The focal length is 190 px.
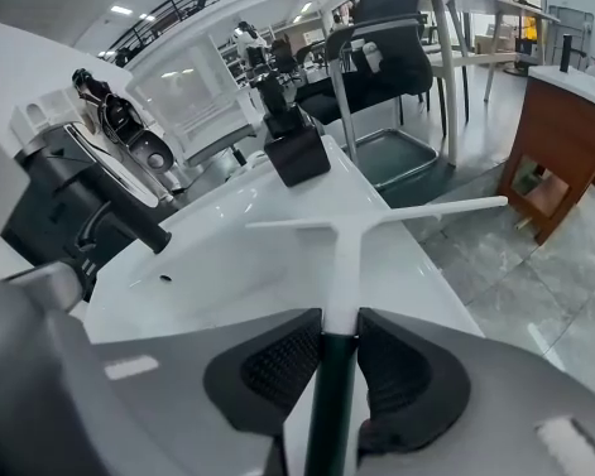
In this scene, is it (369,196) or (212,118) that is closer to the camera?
(369,196)

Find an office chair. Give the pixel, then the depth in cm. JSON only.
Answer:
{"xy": [394, 48], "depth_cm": 44.3}

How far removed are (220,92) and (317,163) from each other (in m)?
0.865

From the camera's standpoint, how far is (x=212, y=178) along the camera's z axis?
168.7cm

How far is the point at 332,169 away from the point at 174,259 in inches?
10.53

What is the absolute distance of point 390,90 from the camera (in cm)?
46.9

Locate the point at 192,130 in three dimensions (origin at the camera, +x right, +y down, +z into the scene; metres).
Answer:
(-0.544, -0.509, 0.840)

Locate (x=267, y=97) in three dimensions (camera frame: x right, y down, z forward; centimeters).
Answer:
(-4.1, -15.6, 18.6)

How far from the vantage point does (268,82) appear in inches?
6.54

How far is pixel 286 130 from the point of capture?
207mm

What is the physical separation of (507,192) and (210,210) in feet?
4.114

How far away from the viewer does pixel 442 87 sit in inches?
24.16

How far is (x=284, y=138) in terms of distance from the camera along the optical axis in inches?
8.20

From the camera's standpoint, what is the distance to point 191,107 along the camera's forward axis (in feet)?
2.488

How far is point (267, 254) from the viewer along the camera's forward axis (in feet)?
0.667

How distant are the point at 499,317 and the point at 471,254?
317mm

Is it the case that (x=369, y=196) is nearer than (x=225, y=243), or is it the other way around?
(x=369, y=196)

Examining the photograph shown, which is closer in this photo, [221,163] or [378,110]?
[378,110]
